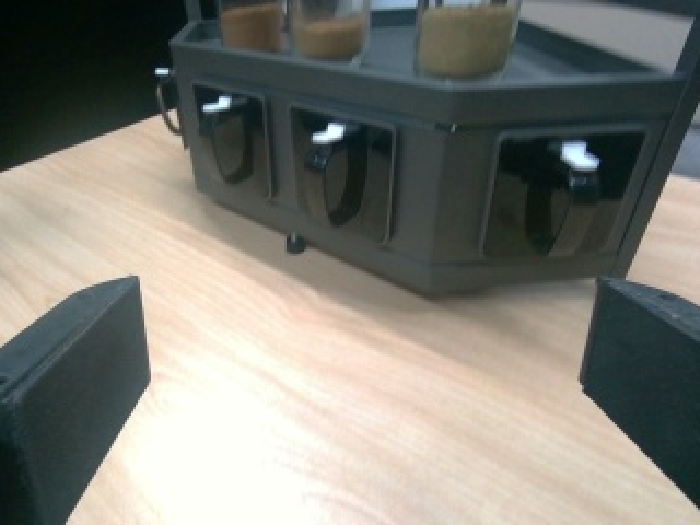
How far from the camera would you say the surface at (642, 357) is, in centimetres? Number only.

8.6

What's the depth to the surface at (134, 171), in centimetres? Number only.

56.2

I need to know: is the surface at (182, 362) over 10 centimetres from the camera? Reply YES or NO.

YES

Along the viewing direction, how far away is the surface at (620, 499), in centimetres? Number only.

22.9

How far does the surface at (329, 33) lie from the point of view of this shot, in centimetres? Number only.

33.1

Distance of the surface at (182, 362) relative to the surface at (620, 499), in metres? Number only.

0.253

